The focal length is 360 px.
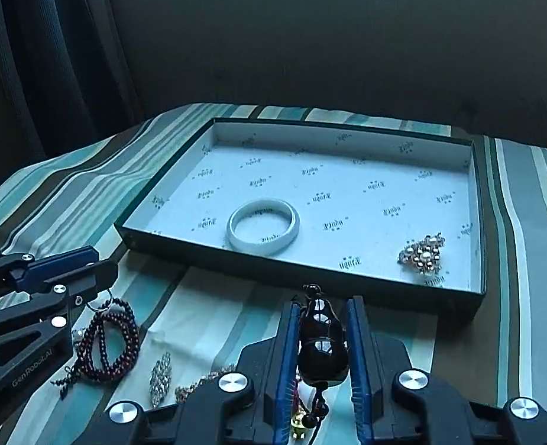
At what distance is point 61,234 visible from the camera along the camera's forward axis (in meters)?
0.39

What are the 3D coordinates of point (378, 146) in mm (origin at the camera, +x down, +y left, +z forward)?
(-87, -118, 392)

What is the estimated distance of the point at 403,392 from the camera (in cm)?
7.1

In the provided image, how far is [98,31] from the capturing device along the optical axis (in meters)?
0.75

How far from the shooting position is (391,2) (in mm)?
559

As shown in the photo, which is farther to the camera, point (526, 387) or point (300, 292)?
point (300, 292)

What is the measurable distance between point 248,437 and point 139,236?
0.28 metres

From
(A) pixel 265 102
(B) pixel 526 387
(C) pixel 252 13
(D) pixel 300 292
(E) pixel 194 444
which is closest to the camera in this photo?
(E) pixel 194 444

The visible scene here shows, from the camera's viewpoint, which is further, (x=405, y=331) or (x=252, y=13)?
(x=252, y=13)

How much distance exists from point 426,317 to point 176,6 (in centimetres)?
83.4

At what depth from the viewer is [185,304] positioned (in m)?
0.29

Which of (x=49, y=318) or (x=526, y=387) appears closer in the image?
(x=49, y=318)

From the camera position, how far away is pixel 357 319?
0.10 meters

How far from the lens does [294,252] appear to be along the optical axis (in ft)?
1.02

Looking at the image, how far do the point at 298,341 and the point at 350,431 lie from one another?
12.4 centimetres

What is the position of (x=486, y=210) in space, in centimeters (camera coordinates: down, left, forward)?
(-1.3, -21.5, 32.2)

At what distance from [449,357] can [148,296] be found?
0.806ft

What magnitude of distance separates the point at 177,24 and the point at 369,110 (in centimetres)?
50.4

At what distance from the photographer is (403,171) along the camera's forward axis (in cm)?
37.1

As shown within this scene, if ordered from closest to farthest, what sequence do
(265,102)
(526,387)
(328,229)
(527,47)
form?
1. (526,387)
2. (328,229)
3. (527,47)
4. (265,102)

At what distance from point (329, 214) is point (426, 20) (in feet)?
1.59

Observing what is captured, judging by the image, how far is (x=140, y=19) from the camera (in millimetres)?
782

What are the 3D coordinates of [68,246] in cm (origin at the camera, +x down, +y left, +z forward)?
(2.7, 23.7, 36.7)
